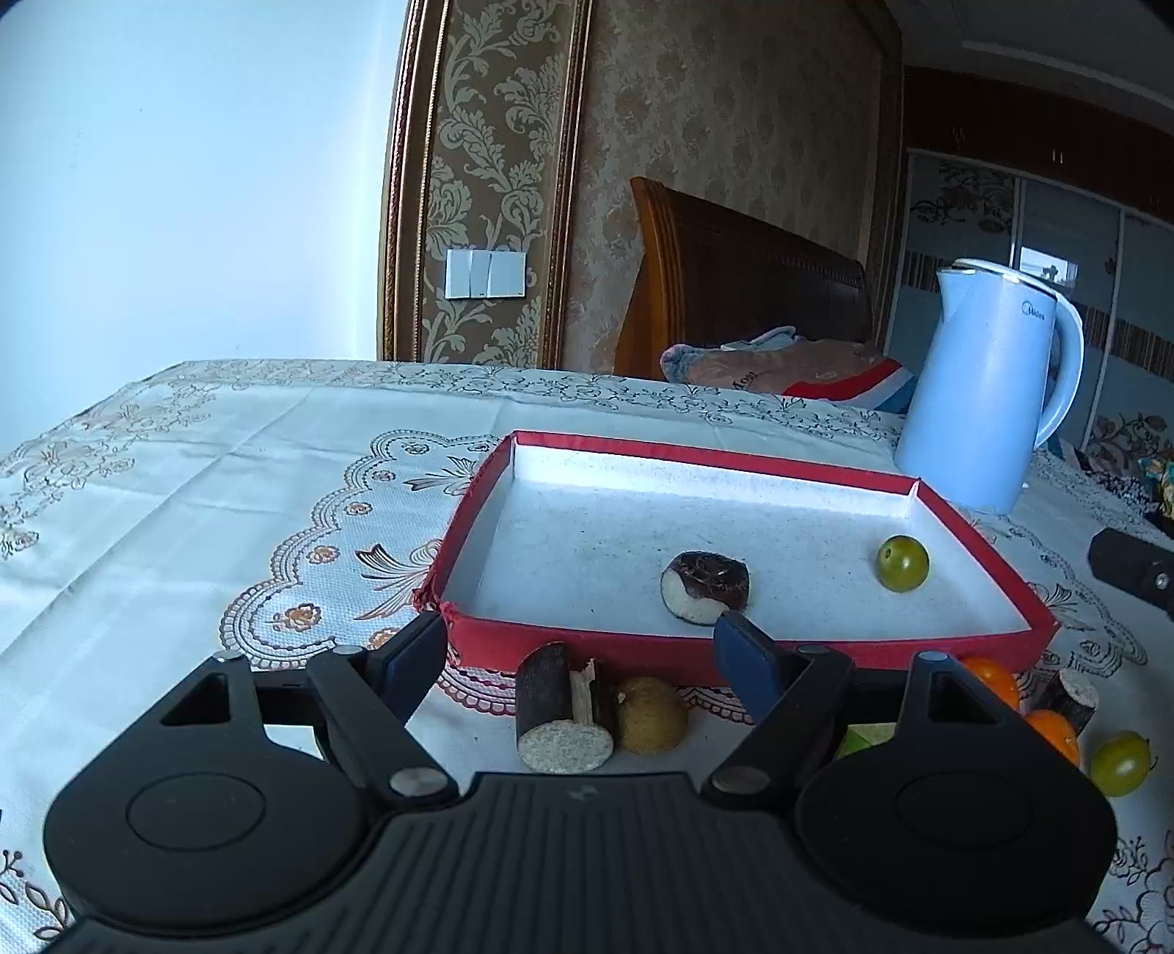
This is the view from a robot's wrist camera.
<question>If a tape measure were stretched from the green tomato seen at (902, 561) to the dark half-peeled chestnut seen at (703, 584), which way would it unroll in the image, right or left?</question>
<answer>left</answer>
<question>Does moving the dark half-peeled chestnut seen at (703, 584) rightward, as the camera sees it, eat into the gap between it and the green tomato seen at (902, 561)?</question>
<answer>yes</answer>
